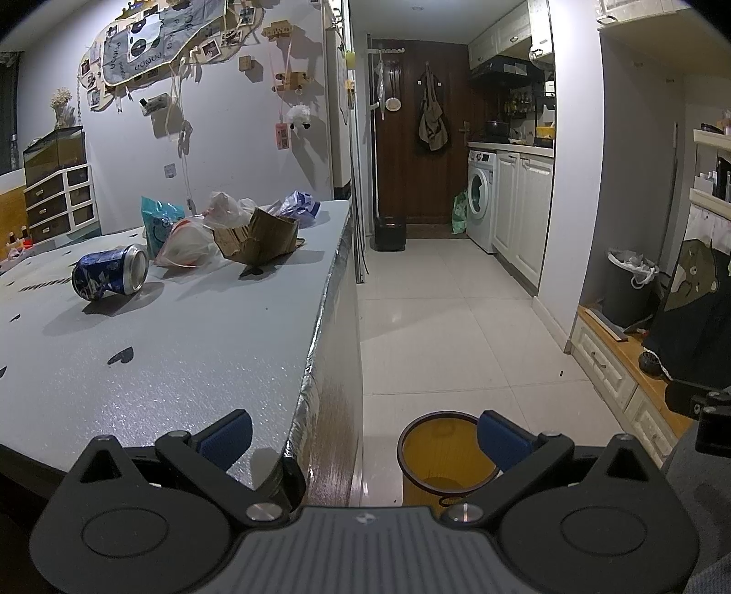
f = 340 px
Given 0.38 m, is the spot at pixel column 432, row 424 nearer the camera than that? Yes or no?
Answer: no
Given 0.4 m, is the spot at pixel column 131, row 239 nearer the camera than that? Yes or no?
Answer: no
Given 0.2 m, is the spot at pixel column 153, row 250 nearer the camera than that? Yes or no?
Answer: no
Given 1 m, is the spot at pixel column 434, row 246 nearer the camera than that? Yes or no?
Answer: no
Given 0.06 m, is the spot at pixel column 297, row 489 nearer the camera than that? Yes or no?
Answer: no
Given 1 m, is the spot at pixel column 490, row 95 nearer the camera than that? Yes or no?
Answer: no
